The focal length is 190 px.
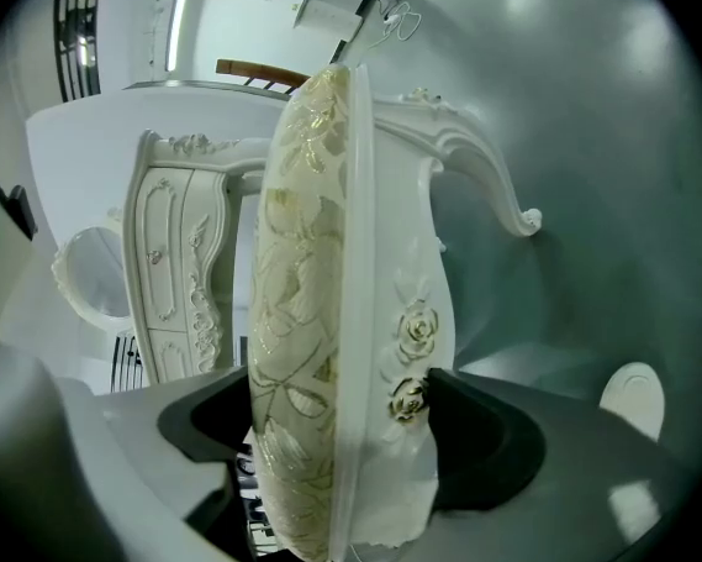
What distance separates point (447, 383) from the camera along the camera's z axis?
64 mm

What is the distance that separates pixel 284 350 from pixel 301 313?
0.046 feet

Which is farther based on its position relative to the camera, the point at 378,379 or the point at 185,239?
the point at 185,239

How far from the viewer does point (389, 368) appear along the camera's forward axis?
0.219 feet

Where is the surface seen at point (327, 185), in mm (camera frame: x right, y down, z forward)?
(-8, -35, 65)

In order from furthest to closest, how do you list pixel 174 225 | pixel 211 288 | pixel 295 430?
pixel 211 288, pixel 174 225, pixel 295 430

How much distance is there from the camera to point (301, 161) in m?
0.064

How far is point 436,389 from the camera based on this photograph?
0.228ft

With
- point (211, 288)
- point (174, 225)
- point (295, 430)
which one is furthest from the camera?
point (211, 288)

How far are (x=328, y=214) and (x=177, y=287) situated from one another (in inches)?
18.53

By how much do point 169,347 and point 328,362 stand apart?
22.08 inches

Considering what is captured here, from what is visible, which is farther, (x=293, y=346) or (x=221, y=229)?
(x=221, y=229)

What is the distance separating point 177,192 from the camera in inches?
10.80

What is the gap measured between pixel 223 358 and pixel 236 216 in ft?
1.677

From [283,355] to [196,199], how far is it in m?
0.428

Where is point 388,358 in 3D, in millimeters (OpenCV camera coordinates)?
(14, 29, 67)

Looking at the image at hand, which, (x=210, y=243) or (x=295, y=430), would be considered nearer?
(x=295, y=430)

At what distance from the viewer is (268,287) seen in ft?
0.198

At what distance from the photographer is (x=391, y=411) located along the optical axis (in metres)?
0.066

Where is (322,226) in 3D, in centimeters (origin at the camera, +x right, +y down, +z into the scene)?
(-1.0, -1.9, 6.3)

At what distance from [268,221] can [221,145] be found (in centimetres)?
43.7

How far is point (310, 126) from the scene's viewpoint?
0.064m

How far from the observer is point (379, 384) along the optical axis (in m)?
0.065
